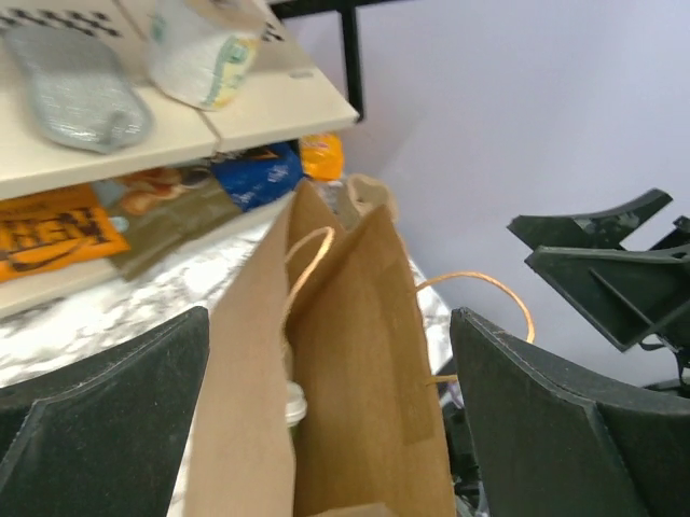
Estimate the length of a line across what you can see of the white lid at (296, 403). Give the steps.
Actual size ~ 4.4 cm
Edge pixels: (296, 383), (296, 424)
Size in pixels = 424 - 383 = 41 px
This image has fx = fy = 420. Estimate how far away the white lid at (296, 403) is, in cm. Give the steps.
Depth = focal length * actual size / size in pixels = 420 * 4.4 / 41 = 45.1 cm
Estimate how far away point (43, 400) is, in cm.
7.1
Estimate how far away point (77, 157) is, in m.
0.35
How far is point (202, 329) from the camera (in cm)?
14.0
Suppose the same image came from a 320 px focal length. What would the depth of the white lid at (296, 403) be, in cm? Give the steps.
Depth = focal length * actual size / size in pixels = 320 * 4.4 / 41 = 34.3 cm
